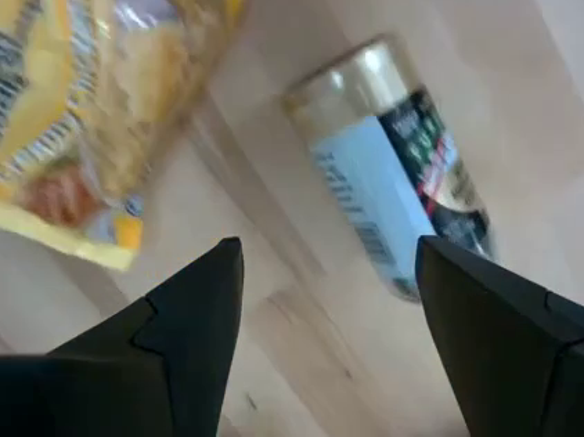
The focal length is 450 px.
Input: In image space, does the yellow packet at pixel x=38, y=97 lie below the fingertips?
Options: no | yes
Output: no
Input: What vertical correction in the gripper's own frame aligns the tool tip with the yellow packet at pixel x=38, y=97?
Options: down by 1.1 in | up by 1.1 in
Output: up by 1.1 in
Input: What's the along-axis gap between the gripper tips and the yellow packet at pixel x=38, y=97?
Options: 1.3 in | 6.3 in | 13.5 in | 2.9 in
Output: 2.9 in
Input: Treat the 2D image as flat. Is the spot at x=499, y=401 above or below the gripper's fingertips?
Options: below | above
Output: below
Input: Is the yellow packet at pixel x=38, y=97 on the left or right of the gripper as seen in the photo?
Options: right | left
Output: left
